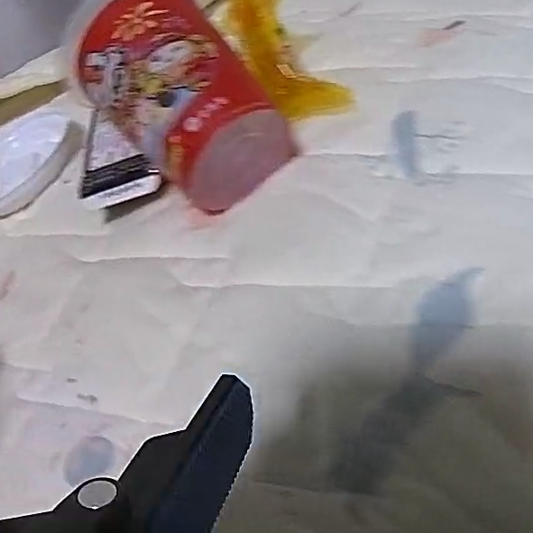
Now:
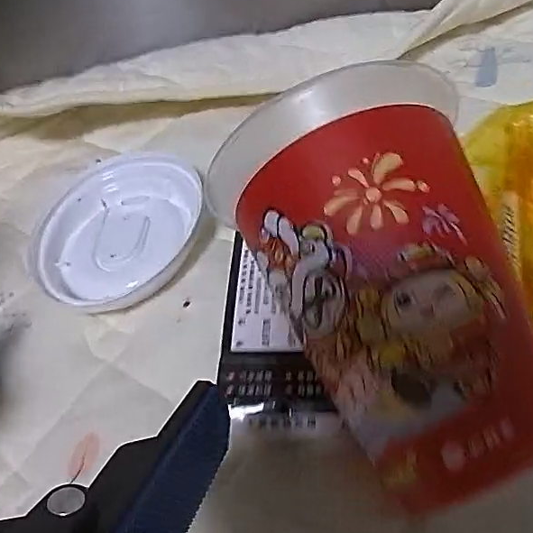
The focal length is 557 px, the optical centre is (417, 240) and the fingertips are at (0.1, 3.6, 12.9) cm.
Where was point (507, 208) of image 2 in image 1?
[237, 31]
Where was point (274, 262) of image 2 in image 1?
[95, 79]
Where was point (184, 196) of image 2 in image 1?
[57, 131]
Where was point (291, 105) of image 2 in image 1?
[93, 0]
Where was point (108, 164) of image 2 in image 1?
[6, 131]
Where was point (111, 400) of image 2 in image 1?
[23, 250]
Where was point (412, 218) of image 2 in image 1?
[159, 25]
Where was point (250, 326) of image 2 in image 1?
[101, 158]
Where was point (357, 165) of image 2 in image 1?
[127, 12]
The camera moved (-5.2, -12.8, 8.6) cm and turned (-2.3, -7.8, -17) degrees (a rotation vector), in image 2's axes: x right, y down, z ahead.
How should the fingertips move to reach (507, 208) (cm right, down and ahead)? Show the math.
Same point in image 1: (237, 31)
Lens distortion: too large to triangulate
Estimated depth ≈ 18.4 cm
Right of the camera = (x - centre x) · depth / focal length = (507 - 417) · 18.4 / 557 = 3.0 cm
Down from the camera = (y - centre y) · depth / focal length = (208 - 240) · 18.4 / 557 = -1.1 cm
From the fingertips = (right, down, depth) - fingertips = (3.0, -1.1, 18.4) - (0.1, 3.6, 12.9) = (2.9, -4.7, 5.5) cm
Between the fingers? no
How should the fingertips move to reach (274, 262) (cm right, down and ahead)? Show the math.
Same point in image 1: (95, 79)
Lens distortion: too large to triangulate
Estimated depth ≈ 15.0 cm
Right of the camera = (x - centre x) · depth / focal length = (274 - 417) · 15.0 / 557 = -3.9 cm
Down from the camera = (y - centre y) · depth / focal length = (262 - 240) · 15.0 / 557 = 0.6 cm
From the fingertips = (right, down, depth) - fingertips = (-3.9, 0.6, 15.0) - (0.1, 3.6, 12.9) = (-4.0, -3.0, 2.1) cm
Between the fingers? no
